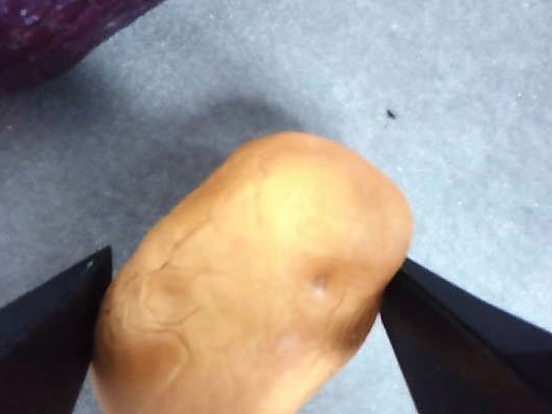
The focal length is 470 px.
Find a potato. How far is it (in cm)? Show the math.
Location: (255, 269)
Opposite edges: (168, 215), (327, 380)
Apparent span = sqrt((327 - 168)^2 + (380 - 215)^2) = 229 px
True span ≈ 5.1 cm
Distance = focal length * true span / apparent span = 470 * 5.1 / 229 = 10.5 cm
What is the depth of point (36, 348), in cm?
9.2
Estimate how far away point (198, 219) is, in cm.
10.5
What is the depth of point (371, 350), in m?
0.166
